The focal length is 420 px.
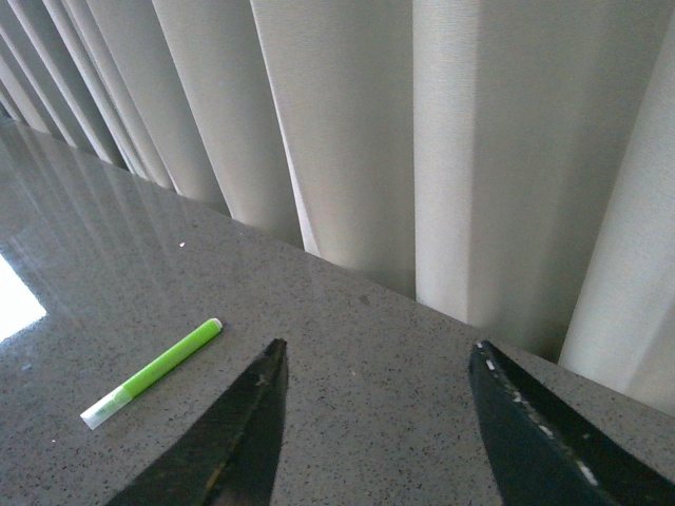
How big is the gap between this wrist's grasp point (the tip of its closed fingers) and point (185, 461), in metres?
0.050

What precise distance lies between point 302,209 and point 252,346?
0.501ft

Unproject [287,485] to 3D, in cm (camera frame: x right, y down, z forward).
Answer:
(-3.4, 15.5, 28.4)

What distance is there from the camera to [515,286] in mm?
366

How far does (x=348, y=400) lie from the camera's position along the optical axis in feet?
1.087

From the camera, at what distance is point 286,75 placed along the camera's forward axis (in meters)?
0.342

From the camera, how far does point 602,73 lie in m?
0.252

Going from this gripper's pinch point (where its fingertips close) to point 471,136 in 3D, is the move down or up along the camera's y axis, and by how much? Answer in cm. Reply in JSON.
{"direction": "up", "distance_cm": 10.0}

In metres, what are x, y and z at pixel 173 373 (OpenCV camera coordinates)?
(-0.146, 0.103, 0.371)

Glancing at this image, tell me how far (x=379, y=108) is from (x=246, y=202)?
24.6cm

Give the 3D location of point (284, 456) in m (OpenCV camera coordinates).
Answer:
(-0.039, 0.143, 0.300)

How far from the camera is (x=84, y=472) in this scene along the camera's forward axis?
0.309 meters

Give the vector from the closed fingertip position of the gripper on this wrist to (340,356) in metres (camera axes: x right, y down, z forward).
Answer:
(-0.006, 0.064, 0.267)

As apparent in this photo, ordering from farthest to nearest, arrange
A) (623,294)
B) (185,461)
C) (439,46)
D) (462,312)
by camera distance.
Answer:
(462,312), (623,294), (439,46), (185,461)

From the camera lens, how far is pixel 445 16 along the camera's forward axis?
0.226 metres

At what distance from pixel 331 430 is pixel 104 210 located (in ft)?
1.718

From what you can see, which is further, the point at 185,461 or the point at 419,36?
the point at 419,36

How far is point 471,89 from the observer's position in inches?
9.73

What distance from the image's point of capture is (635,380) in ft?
0.967

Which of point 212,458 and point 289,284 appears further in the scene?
point 289,284

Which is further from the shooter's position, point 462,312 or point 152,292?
point 152,292

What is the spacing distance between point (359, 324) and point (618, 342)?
20.5 centimetres

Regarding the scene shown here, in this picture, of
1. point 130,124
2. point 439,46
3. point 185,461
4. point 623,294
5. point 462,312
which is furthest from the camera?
point 130,124

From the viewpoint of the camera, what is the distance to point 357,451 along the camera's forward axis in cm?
29.7

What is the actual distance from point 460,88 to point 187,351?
30.9 centimetres

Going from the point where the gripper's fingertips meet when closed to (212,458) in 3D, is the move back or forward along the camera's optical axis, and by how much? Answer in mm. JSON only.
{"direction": "back", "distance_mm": 38}

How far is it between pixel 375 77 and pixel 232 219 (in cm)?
30.6
